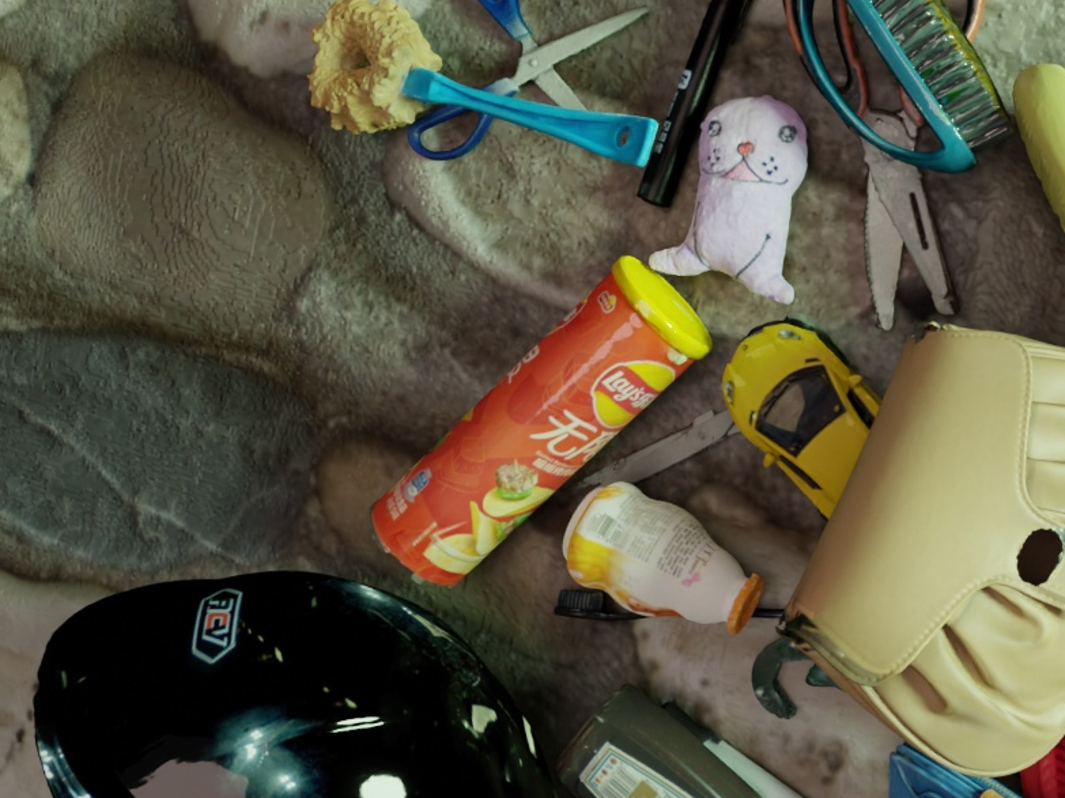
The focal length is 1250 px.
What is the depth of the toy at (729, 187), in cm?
67.9
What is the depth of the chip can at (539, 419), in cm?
70.7
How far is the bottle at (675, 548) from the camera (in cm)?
68.7
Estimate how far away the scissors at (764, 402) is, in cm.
70.6
